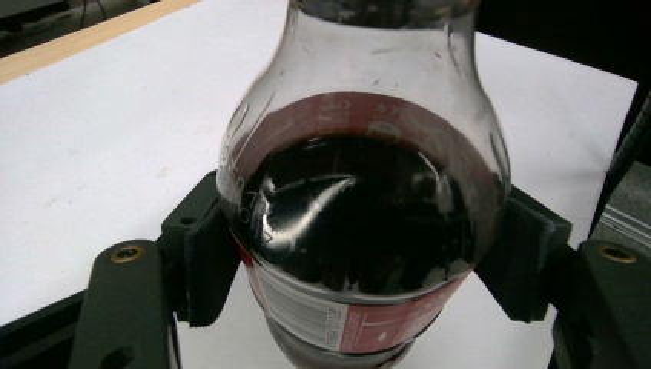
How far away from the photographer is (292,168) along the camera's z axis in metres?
0.066

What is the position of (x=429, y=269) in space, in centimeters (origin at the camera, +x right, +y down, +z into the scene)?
(2.0, 1.7, 6.6)

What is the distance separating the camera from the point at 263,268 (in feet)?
0.225

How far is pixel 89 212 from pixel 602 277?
27.7cm

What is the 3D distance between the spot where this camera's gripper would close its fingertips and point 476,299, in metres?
0.140

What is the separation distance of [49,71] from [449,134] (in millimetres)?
421

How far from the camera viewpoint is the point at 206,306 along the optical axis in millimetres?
77

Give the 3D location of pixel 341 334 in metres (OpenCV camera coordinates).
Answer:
(0.004, 0.033, 0.075)

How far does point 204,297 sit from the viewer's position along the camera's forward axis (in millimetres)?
77

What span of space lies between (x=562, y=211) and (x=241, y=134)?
258 millimetres

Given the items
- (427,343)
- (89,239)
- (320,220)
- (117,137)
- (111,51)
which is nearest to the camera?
(320,220)

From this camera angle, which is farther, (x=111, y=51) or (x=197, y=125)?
(x=111, y=51)

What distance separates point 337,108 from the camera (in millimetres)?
65

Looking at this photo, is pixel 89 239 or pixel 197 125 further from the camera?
pixel 197 125

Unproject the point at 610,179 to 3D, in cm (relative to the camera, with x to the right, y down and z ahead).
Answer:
(22.5, -0.5, 26.1)

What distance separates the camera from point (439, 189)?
0.065 m

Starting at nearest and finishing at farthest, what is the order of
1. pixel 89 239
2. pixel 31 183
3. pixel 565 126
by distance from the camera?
pixel 89 239 < pixel 31 183 < pixel 565 126

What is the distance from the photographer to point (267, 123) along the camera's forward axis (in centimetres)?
6.9

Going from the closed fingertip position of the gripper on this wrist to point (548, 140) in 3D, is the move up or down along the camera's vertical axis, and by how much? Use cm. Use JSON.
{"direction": "up", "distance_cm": 4.1}

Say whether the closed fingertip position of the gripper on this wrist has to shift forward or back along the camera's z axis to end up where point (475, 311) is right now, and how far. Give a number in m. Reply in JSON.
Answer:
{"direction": "forward", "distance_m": 0.086}

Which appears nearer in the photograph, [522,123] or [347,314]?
[347,314]

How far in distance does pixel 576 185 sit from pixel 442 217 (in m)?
0.259

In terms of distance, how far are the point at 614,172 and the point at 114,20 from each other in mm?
571

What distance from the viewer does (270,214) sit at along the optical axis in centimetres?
6.7

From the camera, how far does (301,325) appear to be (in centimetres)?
7.7

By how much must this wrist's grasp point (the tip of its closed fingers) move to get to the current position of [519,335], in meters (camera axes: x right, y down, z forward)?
(0.101, 0.084, 0.078)

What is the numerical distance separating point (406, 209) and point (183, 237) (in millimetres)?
49
